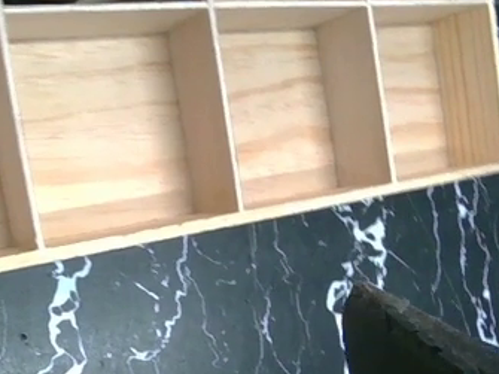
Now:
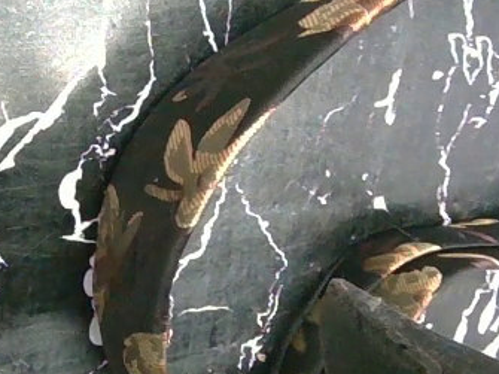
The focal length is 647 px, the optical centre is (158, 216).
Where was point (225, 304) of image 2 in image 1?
out of view
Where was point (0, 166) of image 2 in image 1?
out of view
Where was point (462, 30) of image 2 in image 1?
out of view
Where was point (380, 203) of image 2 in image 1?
out of view
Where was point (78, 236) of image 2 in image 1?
out of view
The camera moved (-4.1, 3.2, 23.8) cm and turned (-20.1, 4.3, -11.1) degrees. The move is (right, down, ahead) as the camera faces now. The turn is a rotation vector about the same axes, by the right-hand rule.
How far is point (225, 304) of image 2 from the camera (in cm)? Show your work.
Match in image 1: out of view, so can't triangulate
Depth ≈ 19.1 cm
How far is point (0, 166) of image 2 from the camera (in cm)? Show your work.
Match in image 1: out of view, so can't triangulate
Depth ≈ 14.2 cm
